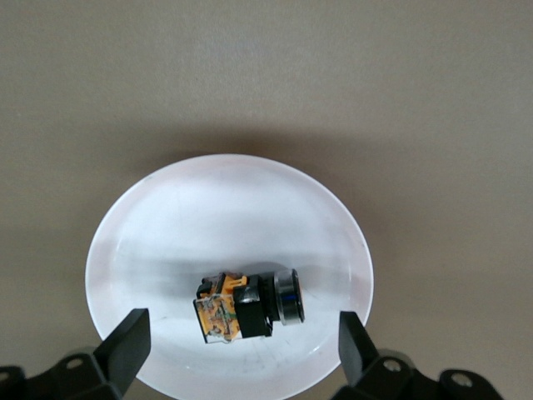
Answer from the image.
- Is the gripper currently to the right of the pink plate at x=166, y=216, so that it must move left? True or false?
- true
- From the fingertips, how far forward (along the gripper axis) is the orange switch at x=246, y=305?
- 0.029 metres
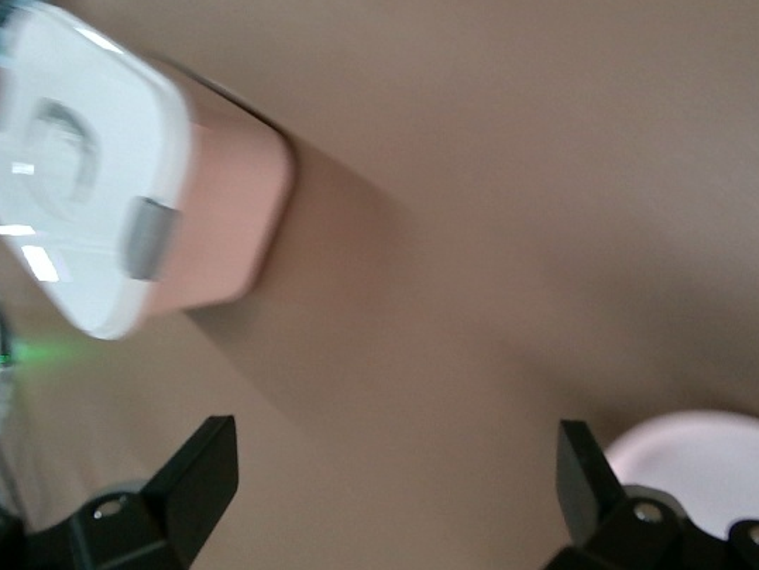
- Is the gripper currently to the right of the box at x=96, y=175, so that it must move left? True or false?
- true
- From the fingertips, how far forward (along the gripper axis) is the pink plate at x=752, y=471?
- 0.161 metres
